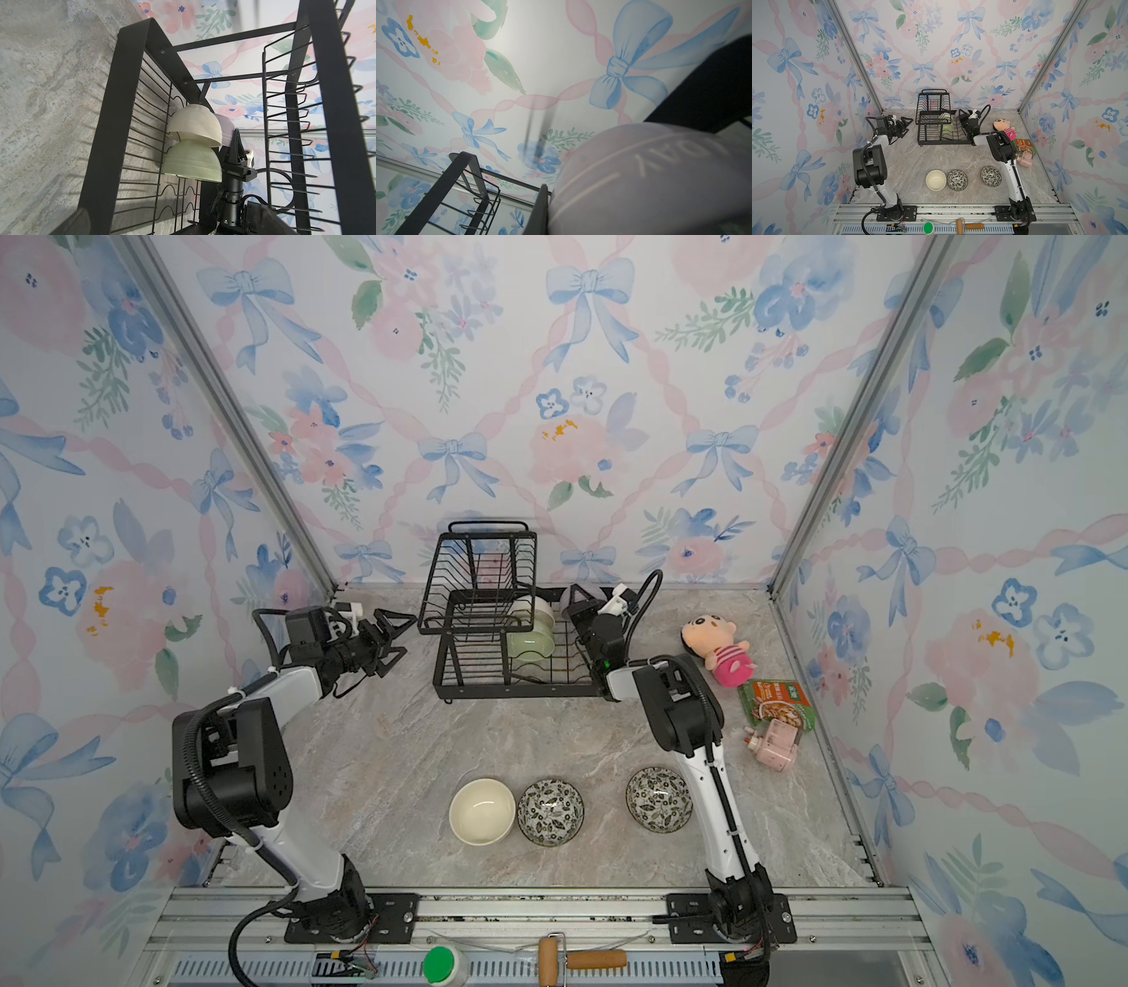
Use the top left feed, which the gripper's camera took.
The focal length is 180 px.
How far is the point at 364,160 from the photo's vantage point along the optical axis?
0.12 meters

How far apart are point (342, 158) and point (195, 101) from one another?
13.08 inches

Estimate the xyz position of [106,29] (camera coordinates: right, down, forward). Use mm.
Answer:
(-113, -114, 234)

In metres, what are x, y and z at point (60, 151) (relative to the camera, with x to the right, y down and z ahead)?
(-0.133, 0.033, 0.173)

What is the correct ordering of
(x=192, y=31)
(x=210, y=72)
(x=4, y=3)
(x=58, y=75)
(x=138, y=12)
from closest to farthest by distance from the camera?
(x=4, y=3), (x=58, y=75), (x=138, y=12), (x=192, y=31), (x=210, y=72)

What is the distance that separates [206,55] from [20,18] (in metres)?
0.38

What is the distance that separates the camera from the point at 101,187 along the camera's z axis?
161 mm

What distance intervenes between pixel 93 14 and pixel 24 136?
0.512 ft

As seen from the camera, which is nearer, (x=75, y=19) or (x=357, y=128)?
(x=357, y=128)

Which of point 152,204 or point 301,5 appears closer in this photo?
point 301,5

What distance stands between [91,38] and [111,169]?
0.506 ft

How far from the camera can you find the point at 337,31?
142 mm

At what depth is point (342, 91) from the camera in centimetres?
12.9

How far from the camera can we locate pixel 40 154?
15.6 cm

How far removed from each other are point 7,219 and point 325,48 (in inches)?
11.06

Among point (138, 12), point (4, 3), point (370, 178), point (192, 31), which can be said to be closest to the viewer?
point (370, 178)

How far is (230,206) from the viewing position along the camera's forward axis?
405 mm

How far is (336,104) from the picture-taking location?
0.13 m

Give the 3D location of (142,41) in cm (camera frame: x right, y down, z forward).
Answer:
(-5.5, -8.6, 20.7)

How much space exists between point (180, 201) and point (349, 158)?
1.248 ft

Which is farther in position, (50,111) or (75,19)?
(75,19)

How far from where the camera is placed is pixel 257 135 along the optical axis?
94.3 centimetres

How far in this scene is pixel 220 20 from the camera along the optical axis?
36.4 centimetres
